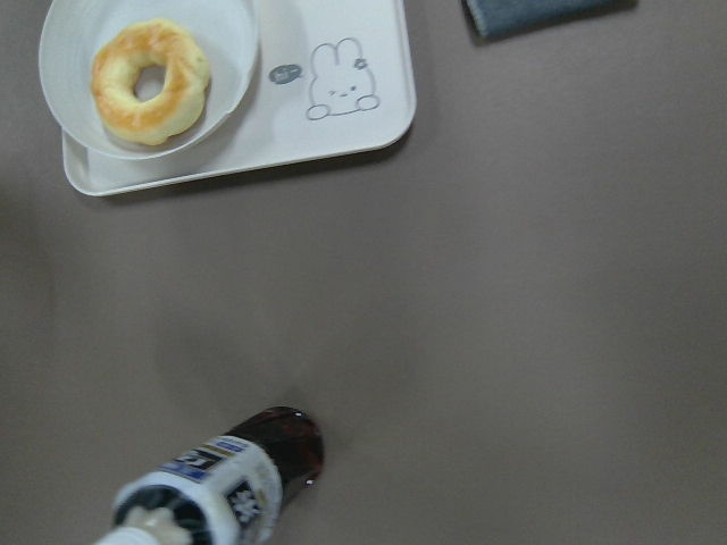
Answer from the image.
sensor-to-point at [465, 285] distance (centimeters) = 39.1
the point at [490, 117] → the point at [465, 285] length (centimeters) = 12.9
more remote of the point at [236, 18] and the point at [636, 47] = point at [236, 18]
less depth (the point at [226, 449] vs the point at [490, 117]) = point at [226, 449]
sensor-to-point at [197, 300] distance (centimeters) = 43.2
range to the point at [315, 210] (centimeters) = 41.8
